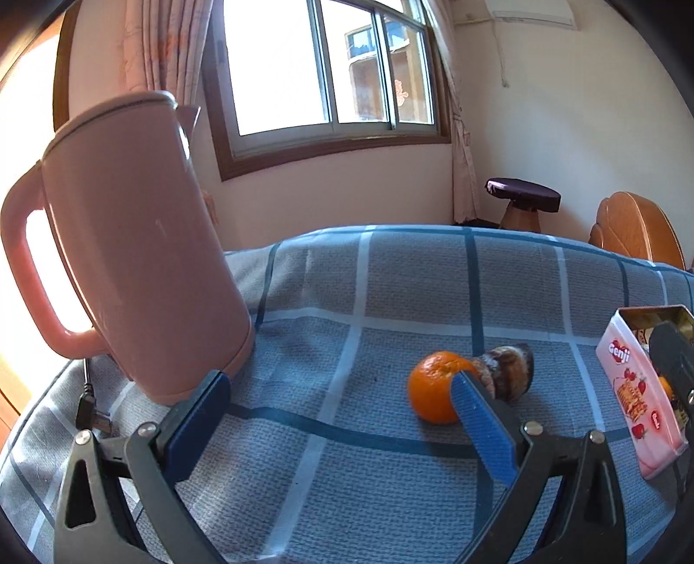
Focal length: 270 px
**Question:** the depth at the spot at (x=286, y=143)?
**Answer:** Around 98 cm

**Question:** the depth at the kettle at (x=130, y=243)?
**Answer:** Around 13 cm

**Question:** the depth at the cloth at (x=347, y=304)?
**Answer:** Around 24 cm

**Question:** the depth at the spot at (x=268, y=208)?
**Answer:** Around 99 cm

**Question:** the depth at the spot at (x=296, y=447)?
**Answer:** Around 14 cm

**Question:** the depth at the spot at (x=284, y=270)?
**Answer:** Around 27 cm

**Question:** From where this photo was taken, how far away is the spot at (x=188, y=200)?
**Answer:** Around 16 cm

